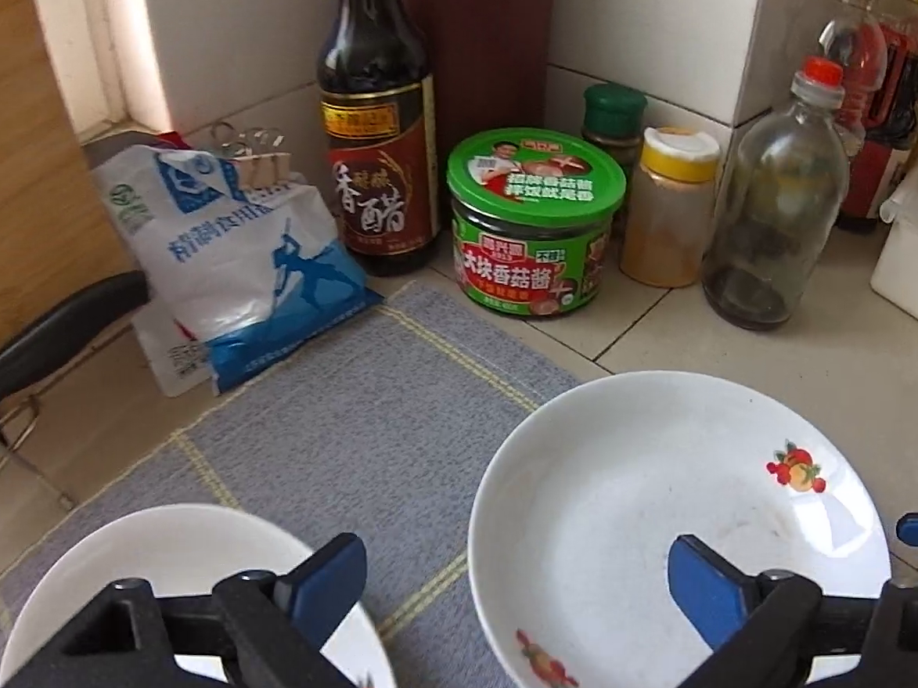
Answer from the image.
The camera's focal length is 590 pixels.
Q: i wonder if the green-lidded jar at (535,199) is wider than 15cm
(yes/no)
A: No.
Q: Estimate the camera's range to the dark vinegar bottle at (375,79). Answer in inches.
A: Somewhere near 10.8in.
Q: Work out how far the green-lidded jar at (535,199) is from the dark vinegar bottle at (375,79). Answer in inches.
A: 4.4in or so.
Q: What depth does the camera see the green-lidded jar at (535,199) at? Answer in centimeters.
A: Roughly 29.8cm from the viewpoint.
